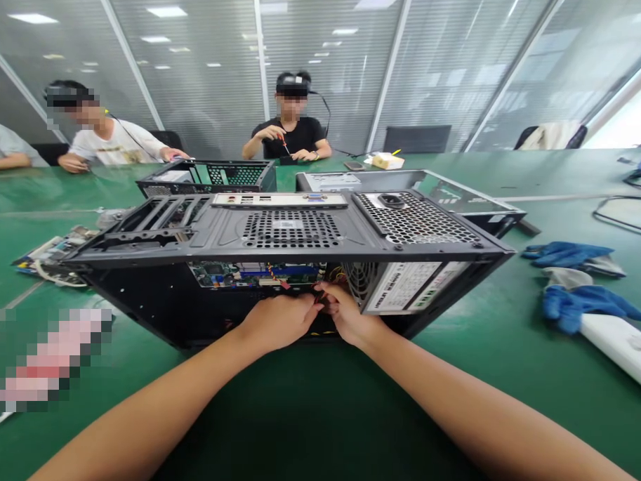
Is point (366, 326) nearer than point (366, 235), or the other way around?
point (366, 235)

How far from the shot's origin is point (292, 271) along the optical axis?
391mm

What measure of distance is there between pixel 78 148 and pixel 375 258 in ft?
7.14

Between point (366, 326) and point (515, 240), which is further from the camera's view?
point (515, 240)

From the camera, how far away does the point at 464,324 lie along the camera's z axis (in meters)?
0.42

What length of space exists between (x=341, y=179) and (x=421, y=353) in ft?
1.90

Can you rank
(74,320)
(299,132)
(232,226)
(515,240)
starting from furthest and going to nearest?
(299,132) → (515,240) → (74,320) → (232,226)

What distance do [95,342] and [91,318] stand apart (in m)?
0.06

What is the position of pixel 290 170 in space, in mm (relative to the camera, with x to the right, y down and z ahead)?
(-172, -511, 1235)

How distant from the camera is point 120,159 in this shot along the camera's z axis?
1.37m

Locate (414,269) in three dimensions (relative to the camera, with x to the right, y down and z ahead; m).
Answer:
(0.081, 0.035, 0.210)

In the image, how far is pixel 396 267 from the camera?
205 millimetres

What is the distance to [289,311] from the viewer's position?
0.28 meters

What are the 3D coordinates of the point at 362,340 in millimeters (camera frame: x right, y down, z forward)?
(53, 175, 293)

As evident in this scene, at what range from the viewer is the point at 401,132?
1.76m

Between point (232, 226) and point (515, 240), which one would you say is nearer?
point (232, 226)

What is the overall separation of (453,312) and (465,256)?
0.33m

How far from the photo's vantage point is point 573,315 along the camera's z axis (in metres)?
0.44

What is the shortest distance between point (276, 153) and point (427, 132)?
45.58 inches

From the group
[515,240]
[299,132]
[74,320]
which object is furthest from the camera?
[299,132]

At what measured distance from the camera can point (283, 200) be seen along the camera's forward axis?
268 millimetres

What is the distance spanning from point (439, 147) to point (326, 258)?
218.3 centimetres

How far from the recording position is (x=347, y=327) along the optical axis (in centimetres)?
30.8
